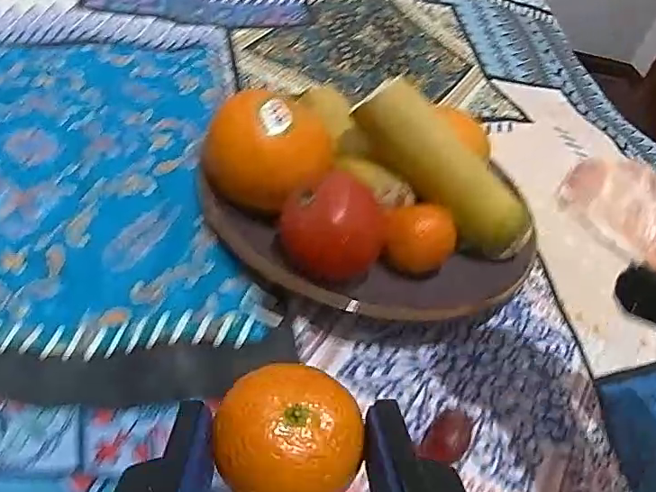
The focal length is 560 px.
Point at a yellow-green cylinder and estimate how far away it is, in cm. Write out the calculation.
Pixel: (441, 165)
Opposite edges: (418, 195), (469, 148)
Span in the image = √((469 − 418)² + (195 − 148)²) = 69 px
Actual span ≈ 3.6 cm
Depth = focal length × actual span / span in the image = 560 × 3.6 / 69 = 29.2 cm
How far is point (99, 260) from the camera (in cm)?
25.1
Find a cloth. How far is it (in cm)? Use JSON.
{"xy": [22, 201], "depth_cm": 25.3}
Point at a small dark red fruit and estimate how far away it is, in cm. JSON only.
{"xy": [447, 435], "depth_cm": 22.7}
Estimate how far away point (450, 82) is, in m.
0.442
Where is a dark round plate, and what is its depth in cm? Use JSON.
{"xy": [382, 296], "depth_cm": 25.9}
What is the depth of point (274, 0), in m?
0.458
